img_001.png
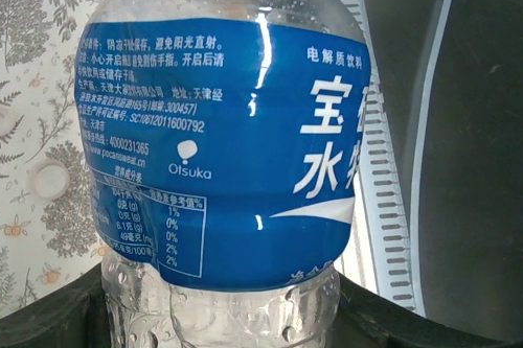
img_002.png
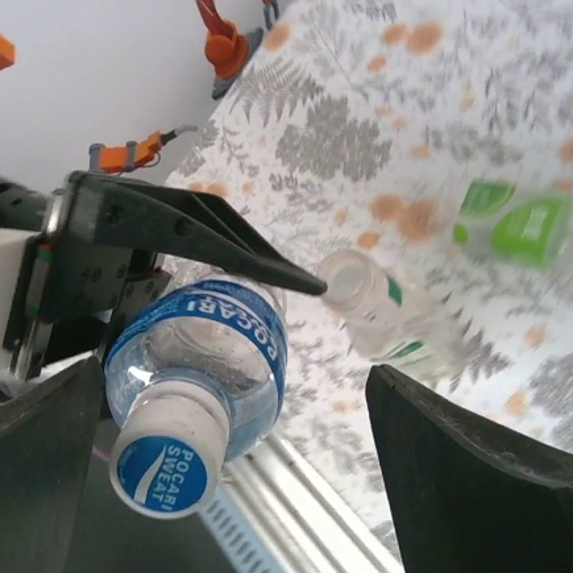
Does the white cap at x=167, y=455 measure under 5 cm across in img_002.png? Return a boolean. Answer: true
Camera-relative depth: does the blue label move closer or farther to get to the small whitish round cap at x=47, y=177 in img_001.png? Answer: farther
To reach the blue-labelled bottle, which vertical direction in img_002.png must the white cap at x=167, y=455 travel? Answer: up
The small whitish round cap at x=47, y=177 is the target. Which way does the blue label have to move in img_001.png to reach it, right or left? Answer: left
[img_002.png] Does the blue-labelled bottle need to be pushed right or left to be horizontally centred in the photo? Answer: right
